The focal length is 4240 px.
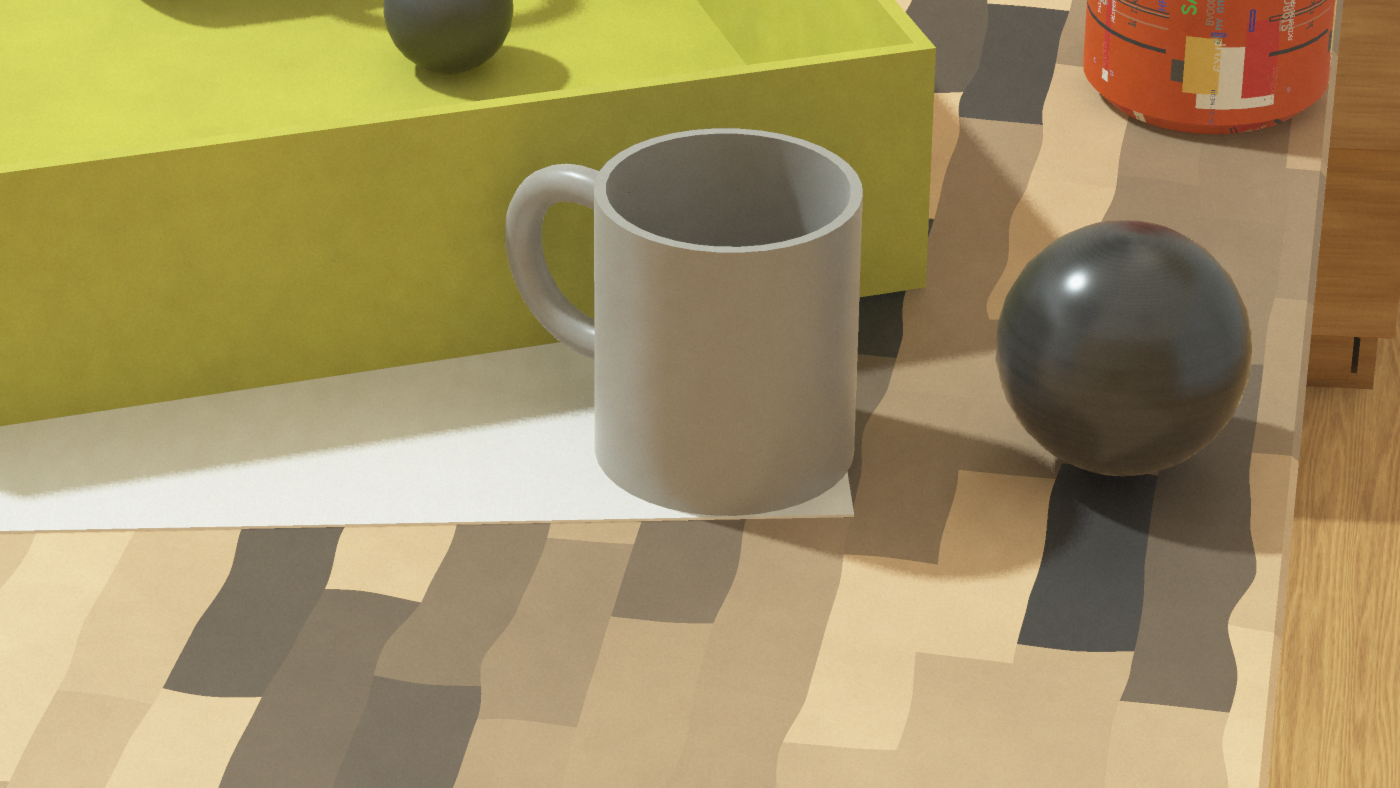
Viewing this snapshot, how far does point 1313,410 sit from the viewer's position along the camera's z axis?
2.63 meters

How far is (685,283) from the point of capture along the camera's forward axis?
1.06 m

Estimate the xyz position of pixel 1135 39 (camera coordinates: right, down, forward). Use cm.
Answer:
(13.1, -10.7, 127.8)

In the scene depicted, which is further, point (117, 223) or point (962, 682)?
point (117, 223)

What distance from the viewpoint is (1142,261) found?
42.59 inches

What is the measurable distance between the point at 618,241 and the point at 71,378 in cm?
16.2

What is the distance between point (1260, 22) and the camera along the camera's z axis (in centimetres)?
126.6

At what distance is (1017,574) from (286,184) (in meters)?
0.22

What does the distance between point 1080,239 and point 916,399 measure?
0.262 feet

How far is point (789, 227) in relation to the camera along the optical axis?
1.12m

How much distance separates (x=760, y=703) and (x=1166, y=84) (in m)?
0.33

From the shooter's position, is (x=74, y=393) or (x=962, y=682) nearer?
(x=962, y=682)

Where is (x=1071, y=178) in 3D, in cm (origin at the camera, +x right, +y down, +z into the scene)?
(11.1, -6.4, 126.3)

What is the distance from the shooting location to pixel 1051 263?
3.581 ft

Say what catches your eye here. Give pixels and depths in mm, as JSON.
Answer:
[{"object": "ball", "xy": [1123, 348], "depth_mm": 1074}]

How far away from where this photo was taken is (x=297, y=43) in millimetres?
1329

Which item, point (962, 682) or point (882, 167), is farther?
point (882, 167)

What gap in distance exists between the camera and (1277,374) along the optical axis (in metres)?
1.16
